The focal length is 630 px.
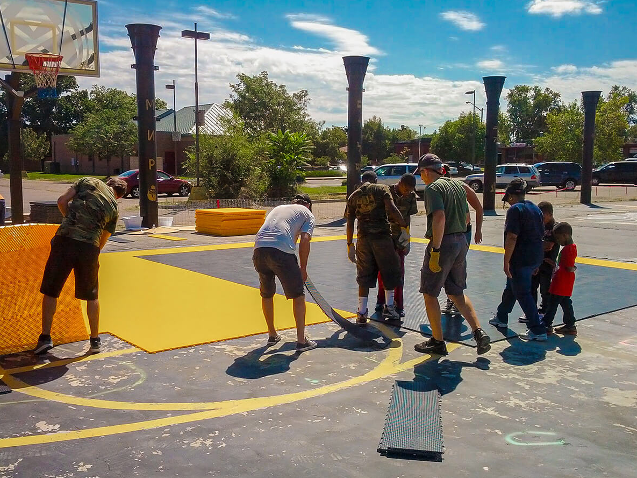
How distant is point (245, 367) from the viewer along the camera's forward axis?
219 inches

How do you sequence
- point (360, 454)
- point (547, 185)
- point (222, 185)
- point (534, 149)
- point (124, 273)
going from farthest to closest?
point (534, 149), point (547, 185), point (222, 185), point (124, 273), point (360, 454)

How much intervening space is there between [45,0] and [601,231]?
14964mm

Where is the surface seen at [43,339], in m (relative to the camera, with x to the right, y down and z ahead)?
(-2.55, 0.94, 5.85)

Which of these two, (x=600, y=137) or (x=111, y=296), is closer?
(x=111, y=296)

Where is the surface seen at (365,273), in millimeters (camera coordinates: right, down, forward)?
(532, 384, 7033)

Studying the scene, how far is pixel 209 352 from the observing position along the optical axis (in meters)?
6.00

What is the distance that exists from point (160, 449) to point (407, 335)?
3.37m

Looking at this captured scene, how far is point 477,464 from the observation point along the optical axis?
12.2 feet

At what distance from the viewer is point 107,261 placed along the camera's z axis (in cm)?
1147

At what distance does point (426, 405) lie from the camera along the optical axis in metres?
4.60

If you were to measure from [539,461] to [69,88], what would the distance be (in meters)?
84.7

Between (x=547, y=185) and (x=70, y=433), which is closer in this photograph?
(x=70, y=433)

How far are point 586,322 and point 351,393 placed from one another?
359 centimetres

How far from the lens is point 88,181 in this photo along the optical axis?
232 inches

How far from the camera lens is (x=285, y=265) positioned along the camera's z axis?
5.93m

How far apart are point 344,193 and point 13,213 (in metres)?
19.5

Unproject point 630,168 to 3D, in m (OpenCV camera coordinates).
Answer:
(21.44, -4.85, 42.70)

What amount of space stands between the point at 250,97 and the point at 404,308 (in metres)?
45.3

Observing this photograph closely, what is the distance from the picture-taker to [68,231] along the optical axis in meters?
5.77

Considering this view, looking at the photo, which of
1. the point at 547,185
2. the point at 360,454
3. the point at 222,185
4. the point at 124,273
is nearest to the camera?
the point at 360,454

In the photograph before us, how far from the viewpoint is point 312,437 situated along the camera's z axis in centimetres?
411
